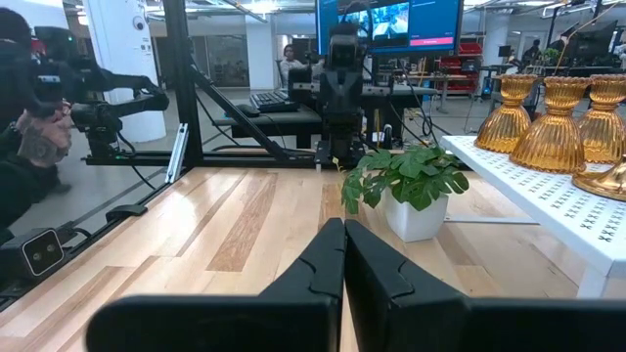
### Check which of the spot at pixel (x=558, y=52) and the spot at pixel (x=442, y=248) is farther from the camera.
spot at pixel (x=558, y=52)

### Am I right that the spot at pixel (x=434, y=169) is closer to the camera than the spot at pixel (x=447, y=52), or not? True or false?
True

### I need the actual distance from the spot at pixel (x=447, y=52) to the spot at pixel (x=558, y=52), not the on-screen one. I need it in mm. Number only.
3894

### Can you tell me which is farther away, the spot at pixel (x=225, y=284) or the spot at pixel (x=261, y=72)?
spot at pixel (x=261, y=72)

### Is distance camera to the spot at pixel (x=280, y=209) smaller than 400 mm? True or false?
False

